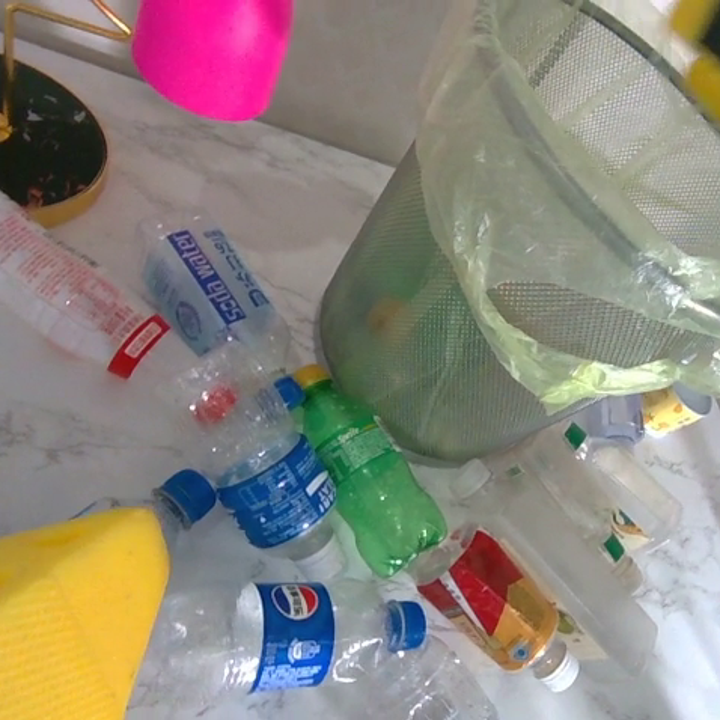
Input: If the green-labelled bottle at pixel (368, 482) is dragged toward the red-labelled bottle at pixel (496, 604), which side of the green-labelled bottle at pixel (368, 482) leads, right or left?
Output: Right.
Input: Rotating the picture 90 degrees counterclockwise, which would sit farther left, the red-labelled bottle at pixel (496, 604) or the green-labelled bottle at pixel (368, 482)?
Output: The green-labelled bottle.
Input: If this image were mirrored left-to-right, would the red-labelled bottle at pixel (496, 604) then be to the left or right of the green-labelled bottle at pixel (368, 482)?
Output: Left.
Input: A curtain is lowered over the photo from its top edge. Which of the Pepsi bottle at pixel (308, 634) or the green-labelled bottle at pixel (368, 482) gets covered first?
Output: The green-labelled bottle.
